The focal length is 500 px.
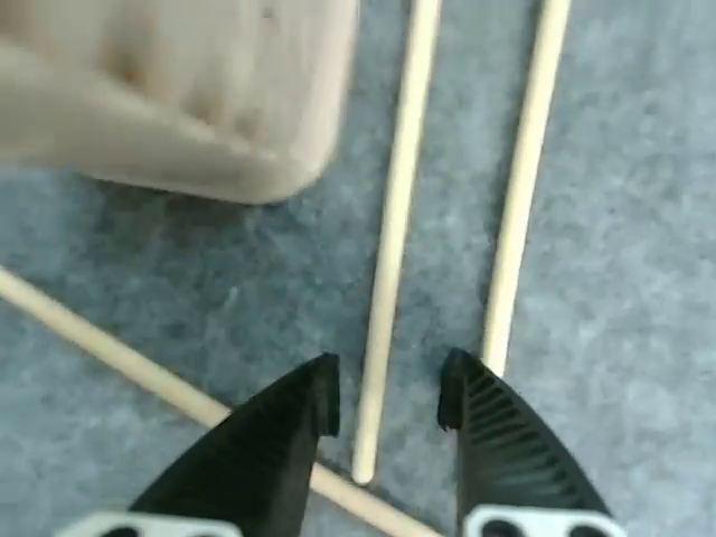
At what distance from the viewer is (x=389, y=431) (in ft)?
0.509

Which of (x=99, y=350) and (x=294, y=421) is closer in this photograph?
(x=294, y=421)

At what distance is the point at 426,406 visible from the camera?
0.503 ft

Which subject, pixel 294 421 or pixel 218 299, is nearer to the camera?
pixel 294 421

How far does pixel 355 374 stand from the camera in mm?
157

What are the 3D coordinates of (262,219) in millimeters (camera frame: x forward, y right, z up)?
(153, -33, 15)

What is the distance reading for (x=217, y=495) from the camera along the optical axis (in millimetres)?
83

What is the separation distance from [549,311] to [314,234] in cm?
7.2

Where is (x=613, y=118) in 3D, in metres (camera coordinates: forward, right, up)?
(0.137, 0.065, 0.041)

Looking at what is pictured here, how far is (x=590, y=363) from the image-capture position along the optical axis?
145mm

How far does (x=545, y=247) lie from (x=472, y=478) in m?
0.077

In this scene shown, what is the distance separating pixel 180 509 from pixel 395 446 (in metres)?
0.087

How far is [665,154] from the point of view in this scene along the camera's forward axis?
0.450ft

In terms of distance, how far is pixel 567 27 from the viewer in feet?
0.438

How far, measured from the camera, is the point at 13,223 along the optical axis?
6.17 inches

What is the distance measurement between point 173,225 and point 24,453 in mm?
94

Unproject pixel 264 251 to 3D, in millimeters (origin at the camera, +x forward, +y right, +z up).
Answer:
(154, -33, 5)

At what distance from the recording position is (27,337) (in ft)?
0.535

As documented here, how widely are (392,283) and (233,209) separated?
53 millimetres

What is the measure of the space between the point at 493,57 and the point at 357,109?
0.132ft

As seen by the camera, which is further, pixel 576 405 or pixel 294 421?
pixel 576 405
